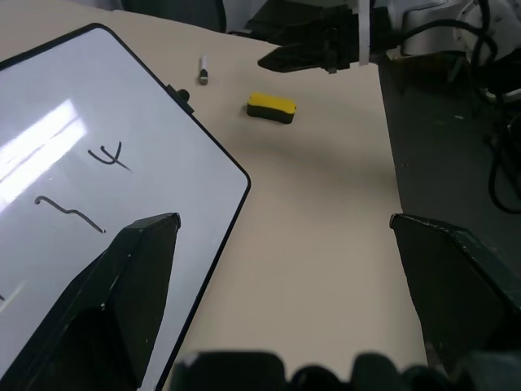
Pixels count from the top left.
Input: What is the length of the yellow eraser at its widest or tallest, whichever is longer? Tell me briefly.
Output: It's about 6.6 cm long.
